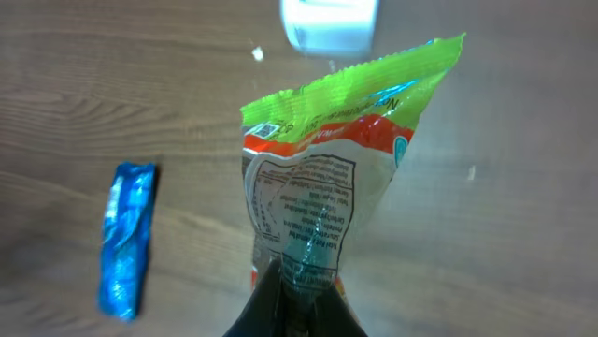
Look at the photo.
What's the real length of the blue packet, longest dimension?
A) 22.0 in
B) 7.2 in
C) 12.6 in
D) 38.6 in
B) 7.2 in
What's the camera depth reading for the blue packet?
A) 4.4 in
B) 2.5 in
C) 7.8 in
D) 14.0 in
D) 14.0 in
